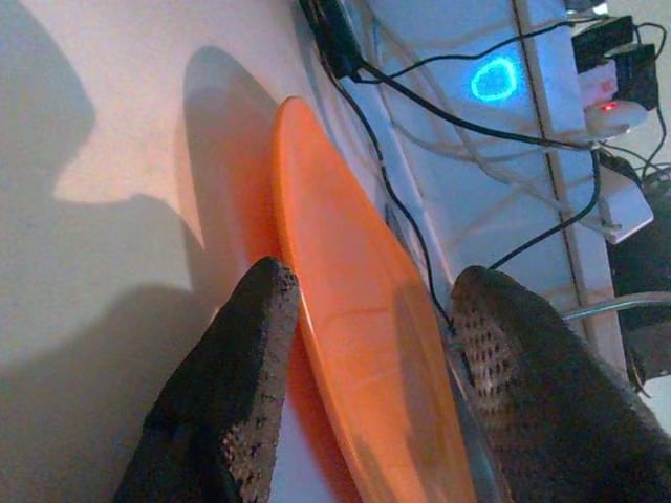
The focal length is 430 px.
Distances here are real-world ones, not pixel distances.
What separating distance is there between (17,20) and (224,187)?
63 millimetres

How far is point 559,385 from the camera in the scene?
6.3 centimetres

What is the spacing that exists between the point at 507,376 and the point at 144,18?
0.13 metres

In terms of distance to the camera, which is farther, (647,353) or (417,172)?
(647,353)

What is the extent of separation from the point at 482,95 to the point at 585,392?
480 millimetres

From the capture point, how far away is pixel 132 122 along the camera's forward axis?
10.1 cm

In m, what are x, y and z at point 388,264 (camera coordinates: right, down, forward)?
(0.032, 0.007, 0.285)

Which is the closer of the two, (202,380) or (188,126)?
(202,380)

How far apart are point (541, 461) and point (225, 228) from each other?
0.10m

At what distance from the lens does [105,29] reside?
0.10 meters

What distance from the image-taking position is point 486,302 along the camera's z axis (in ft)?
0.28

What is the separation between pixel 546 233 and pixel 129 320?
0.51 metres

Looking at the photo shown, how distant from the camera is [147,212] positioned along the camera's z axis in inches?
3.77

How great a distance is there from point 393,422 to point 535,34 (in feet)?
1.47

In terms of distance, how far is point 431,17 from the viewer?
43.3 cm

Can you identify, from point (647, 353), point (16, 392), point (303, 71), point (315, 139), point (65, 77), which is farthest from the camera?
point (647, 353)

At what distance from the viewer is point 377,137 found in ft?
1.59

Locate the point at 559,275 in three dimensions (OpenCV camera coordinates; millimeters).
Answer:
(298, 28, 573)

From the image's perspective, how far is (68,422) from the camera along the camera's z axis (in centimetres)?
6.5

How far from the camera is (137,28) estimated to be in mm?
114

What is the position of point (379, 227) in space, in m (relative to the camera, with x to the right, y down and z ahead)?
(0.027, -0.019, 0.297)

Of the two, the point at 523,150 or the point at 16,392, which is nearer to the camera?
the point at 16,392

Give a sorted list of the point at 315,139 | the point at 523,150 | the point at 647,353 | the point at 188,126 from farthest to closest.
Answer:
the point at 647,353, the point at 523,150, the point at 315,139, the point at 188,126
